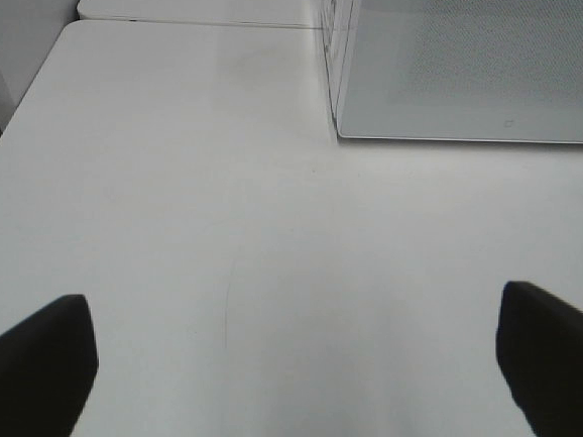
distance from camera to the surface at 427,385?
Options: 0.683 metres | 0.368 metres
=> 0.368 metres
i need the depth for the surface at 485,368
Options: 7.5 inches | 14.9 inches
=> 14.9 inches
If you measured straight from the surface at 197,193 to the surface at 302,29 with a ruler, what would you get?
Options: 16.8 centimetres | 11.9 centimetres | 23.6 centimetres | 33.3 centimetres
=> 33.3 centimetres
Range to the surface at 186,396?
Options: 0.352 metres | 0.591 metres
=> 0.352 metres
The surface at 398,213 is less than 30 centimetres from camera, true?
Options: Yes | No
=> No
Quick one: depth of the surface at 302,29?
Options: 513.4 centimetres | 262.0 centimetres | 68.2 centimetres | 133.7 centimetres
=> 68.2 centimetres
